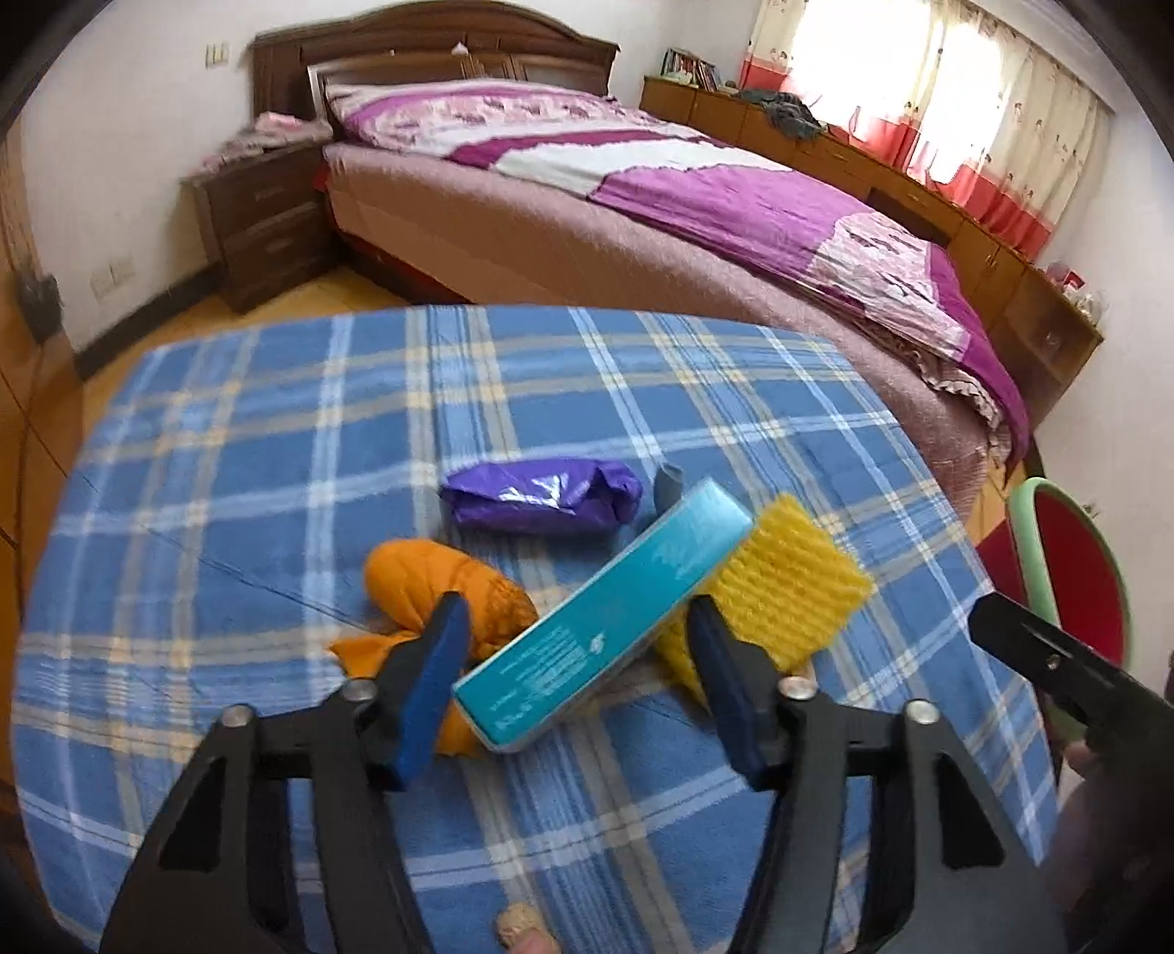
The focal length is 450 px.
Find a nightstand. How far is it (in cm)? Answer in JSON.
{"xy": [257, 213], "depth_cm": 91.4}
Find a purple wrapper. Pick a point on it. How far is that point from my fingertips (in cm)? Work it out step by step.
Where the fingertips would meet: pixel (580, 603), depth ≈ 13.1 cm
Purple wrapper: pixel (544, 496), depth ≈ 16.2 cm
Ahead = object depth - fingertip depth = 16.2 - 13.1 = 3.1 cm
Right of the fingertips ≈ -1.3 cm
Down from the fingertips ≈ -3.1 cm
Straight-line distance = sqrt(ahead^2 + right^2 + down^2) = sqrt(3.1^2 + (-1.3)^2 + (-3.1)^2) = 4.6 cm
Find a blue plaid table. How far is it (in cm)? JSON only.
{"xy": [257, 470], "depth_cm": 16.9}
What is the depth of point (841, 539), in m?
0.20
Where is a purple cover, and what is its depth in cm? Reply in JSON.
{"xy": [698, 191], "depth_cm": 70.0}
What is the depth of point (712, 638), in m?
0.09
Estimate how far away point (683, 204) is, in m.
0.68
